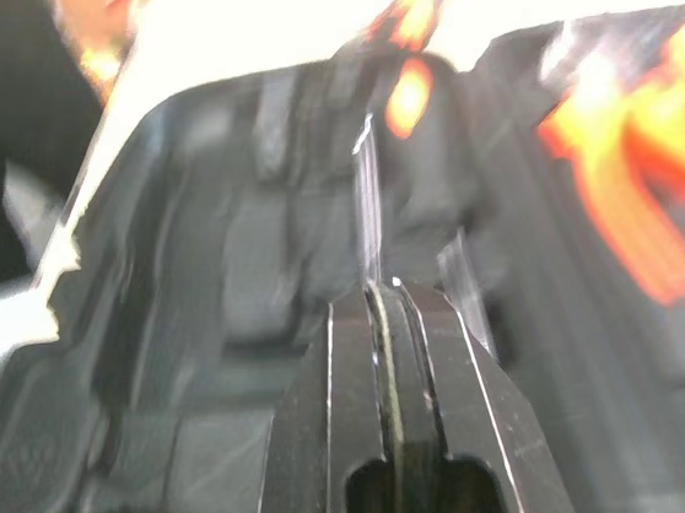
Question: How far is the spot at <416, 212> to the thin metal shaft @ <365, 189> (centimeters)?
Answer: The distance is about 2.2 cm.

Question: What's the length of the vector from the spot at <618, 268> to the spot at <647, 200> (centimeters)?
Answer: It's about 2.8 cm.

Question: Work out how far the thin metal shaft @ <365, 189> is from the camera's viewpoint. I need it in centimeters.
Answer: Estimated at 16.5 cm.

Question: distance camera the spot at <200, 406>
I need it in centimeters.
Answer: Approximately 12.7 cm.

